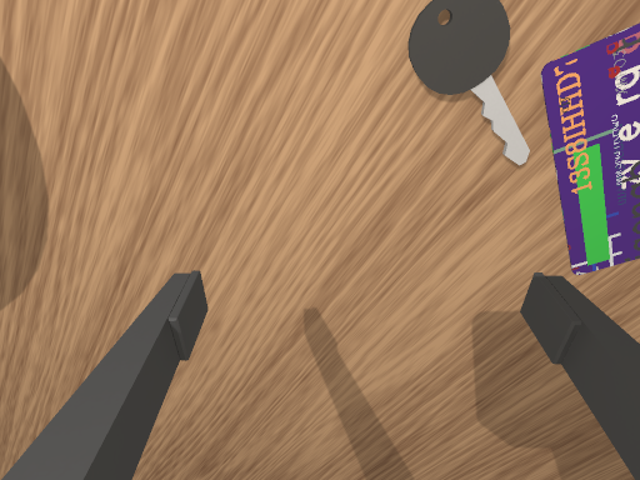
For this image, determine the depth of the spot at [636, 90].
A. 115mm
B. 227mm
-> A
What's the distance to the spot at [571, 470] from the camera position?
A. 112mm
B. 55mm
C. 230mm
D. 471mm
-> C
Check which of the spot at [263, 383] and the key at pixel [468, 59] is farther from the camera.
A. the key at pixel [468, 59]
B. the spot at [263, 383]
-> B
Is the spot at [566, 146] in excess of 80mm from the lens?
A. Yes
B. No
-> A
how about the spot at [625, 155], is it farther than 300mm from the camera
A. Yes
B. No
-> B
